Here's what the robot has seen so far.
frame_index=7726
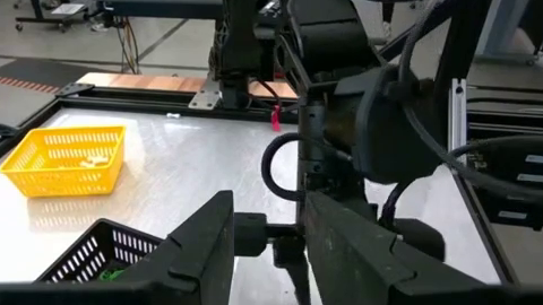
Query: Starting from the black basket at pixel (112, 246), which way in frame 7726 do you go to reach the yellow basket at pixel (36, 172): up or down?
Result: up
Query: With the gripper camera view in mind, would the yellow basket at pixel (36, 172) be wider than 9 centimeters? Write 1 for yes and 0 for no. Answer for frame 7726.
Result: 1
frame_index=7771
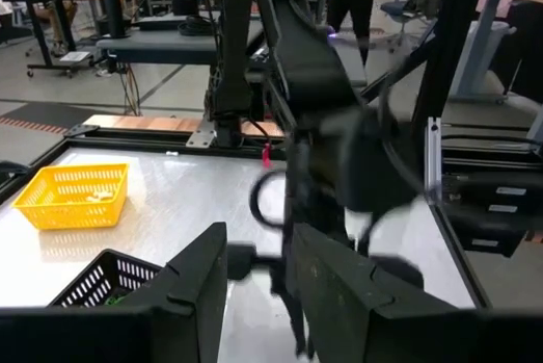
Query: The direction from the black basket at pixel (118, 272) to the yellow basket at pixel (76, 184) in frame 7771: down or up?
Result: up
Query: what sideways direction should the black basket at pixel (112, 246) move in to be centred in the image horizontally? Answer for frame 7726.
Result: right
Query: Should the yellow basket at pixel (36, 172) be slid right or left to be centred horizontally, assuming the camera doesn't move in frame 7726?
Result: right
